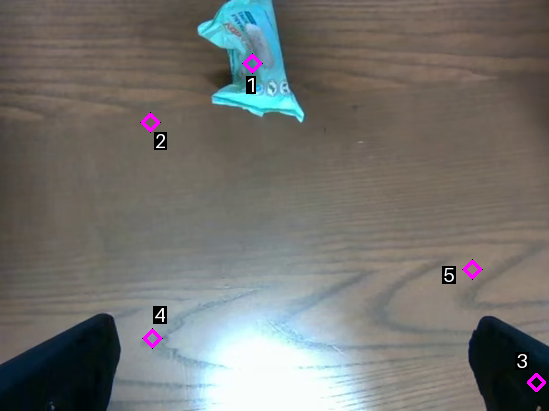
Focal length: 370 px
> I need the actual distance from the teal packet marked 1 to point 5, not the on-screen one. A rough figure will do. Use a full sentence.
Measured point to point, the teal packet marked 1 and point 5 are 12 inches apart.
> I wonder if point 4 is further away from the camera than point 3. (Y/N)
Y.
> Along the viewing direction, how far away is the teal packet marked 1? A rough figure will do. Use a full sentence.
The camera is separated from the teal packet marked 1 by 12 inches.
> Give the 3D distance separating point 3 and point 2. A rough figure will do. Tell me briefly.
The Euclidean distance from point 3 to point 2 measures 13 inches.
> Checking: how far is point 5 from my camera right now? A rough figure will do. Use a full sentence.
The distance from the camera to point 5 comes out to 14 inches.
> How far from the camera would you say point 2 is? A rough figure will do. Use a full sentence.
In this image, the depth of point 2 is roughly 14 inches.
